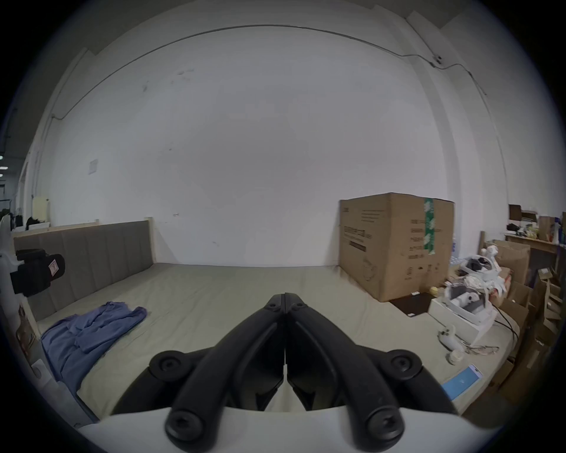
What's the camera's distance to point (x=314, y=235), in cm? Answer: 122.1
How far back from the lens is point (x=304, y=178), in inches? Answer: 46.6
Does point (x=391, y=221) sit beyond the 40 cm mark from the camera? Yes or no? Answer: Yes.
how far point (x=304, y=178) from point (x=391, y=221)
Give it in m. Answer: 0.726
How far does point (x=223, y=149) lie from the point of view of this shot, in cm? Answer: 112.6
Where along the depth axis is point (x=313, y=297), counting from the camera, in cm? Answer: 73.5
